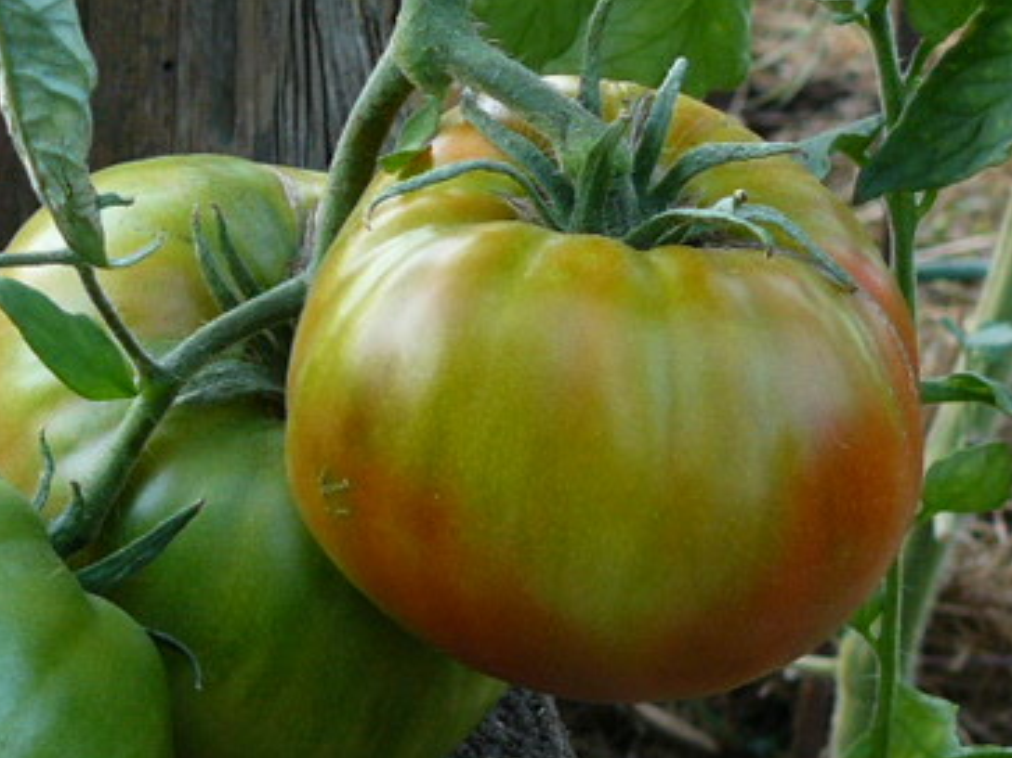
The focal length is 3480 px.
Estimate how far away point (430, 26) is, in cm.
45.0
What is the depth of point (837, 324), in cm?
42.3
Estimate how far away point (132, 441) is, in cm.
45.9
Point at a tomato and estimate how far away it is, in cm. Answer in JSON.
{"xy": [246, 542], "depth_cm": 45.8}
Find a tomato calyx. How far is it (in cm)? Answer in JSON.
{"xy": [625, 176], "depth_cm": 43.1}
